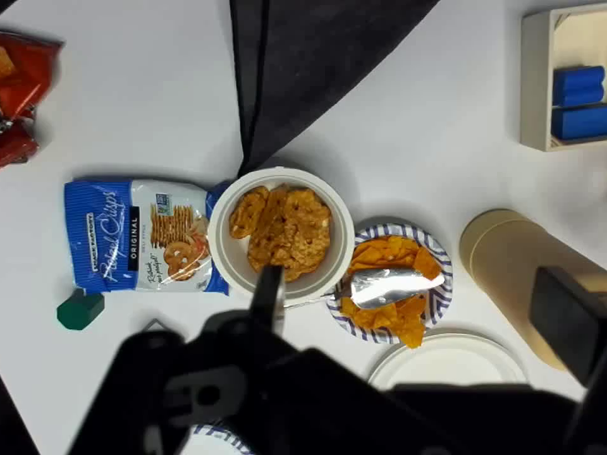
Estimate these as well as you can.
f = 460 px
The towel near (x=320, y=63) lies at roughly 48.0 cm from the camera.
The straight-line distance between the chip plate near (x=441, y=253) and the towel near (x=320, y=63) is 25.2 cm.
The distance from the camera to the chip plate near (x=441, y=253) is 53.7 cm.
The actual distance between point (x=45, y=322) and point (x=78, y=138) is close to 24.5 cm.
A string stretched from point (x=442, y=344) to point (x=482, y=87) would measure 31.3 cm.
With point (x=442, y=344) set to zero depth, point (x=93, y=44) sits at -8.9 cm.
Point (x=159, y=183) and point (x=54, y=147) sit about 12.2 cm from each other.
